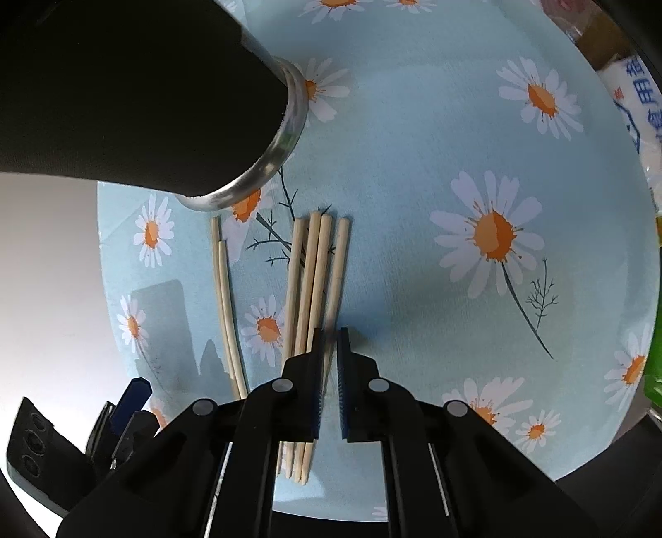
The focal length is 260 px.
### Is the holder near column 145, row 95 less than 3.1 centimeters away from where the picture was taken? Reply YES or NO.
NO.

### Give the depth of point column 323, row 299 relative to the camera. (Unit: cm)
The camera is 12.8 centimeters from point column 323, row 299.

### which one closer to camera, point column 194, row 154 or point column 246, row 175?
Closer: point column 194, row 154

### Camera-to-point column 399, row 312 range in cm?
Depth: 11.8 centimeters.

